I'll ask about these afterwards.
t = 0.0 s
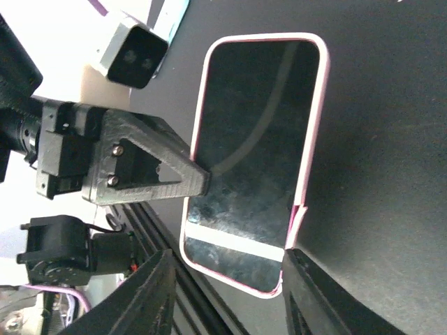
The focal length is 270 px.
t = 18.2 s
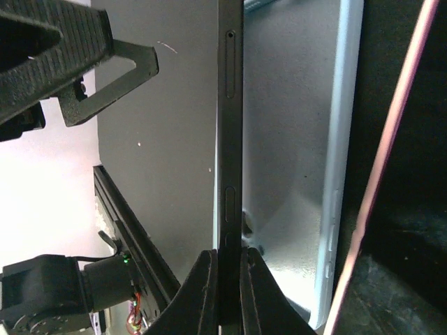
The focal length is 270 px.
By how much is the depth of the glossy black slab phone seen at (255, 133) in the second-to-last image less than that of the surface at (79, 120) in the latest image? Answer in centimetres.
3.0 cm
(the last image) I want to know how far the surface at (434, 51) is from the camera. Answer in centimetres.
7.5 cm
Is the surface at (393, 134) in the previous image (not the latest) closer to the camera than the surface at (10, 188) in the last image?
yes
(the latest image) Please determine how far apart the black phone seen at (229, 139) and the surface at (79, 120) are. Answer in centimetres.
14.5 cm
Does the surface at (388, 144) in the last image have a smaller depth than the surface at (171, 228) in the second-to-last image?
yes
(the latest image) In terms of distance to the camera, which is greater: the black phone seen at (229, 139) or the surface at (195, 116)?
the surface at (195, 116)
